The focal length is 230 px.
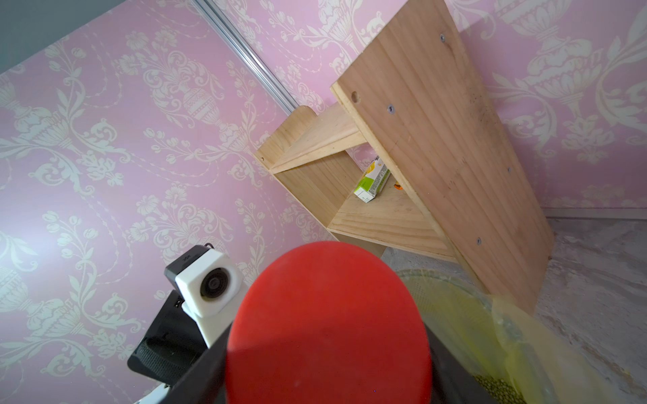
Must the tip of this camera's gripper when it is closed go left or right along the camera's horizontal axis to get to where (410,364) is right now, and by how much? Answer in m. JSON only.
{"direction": "right", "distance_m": 0.025}

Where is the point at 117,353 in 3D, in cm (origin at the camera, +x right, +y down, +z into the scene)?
(-49.7, 34.8, 54.5)

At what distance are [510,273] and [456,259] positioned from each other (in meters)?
0.123

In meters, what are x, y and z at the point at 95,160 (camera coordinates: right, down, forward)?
(-0.542, -0.084, 0.537)

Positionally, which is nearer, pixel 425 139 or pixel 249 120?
pixel 425 139

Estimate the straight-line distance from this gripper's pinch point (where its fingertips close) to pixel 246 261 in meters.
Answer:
0.661

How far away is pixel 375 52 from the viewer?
0.226m

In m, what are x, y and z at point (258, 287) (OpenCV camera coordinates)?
(-0.022, 0.028, 0.076)

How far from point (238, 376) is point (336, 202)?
596mm

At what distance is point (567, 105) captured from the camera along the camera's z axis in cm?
34.8

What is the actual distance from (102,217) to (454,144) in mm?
745

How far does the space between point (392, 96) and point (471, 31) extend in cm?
24.4

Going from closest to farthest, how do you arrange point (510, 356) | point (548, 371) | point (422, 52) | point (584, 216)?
point (548, 371) < point (510, 356) < point (422, 52) < point (584, 216)

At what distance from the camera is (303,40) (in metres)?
0.559

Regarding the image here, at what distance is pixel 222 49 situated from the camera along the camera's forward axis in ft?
2.234

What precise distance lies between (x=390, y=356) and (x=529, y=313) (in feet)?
1.554

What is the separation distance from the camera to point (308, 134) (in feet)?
1.639

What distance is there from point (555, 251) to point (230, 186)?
76.9 centimetres

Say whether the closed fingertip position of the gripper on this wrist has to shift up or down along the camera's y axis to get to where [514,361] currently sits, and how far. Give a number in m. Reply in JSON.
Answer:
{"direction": "down", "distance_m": 0.065}

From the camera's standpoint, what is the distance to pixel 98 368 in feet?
1.733

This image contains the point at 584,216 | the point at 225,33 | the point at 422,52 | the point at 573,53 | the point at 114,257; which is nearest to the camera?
the point at 422,52

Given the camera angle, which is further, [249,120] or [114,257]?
[249,120]

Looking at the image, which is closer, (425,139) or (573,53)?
(425,139)

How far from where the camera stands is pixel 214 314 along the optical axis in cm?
15.7

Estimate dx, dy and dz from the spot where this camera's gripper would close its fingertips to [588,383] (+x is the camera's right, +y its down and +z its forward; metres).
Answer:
(0.177, 0.066, 0.057)

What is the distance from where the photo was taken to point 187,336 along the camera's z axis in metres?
0.210

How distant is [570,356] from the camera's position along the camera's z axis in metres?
0.167
